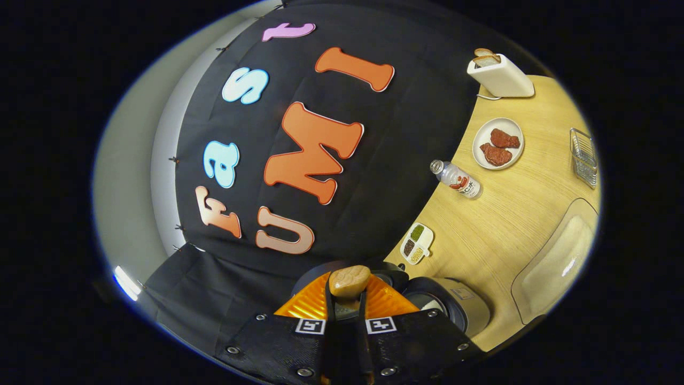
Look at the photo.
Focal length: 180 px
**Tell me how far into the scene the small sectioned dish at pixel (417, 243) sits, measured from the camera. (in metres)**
~0.612 metres

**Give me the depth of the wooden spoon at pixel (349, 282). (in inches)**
~4.1 inches

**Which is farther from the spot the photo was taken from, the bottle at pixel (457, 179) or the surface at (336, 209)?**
The surface at (336, 209)

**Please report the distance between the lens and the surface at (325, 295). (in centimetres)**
~10.0 centimetres

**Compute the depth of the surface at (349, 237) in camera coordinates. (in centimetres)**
~77.8 centimetres

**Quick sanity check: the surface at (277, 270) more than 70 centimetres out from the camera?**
Yep

